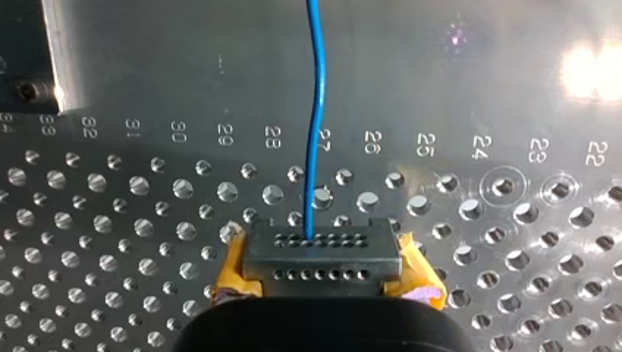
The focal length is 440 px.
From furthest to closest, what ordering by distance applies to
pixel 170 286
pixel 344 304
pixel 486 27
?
pixel 170 286 > pixel 486 27 > pixel 344 304

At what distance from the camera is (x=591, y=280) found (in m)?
0.18

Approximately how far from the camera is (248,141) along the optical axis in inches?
7.06

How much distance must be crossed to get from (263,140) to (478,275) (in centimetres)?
10.4

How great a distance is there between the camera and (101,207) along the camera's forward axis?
20.1cm

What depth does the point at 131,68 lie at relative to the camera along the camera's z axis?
0.581 feet

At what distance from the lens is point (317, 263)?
106 mm

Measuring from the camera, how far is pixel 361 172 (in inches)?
6.93

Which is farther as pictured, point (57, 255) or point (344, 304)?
point (57, 255)

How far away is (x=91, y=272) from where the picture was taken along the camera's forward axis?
0.698 ft

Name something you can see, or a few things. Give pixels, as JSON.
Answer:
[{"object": "blue cable", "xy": [316, 132]}]

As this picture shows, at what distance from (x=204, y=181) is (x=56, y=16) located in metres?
0.09

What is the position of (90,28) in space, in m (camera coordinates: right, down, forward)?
(-0.088, -0.063, 0.175)

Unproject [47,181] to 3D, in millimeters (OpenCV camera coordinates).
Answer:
(-120, -3, 200)

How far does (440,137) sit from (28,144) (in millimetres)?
176

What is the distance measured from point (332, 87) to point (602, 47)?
92 millimetres

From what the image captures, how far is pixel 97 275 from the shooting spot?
0.699ft

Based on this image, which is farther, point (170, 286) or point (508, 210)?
point (170, 286)
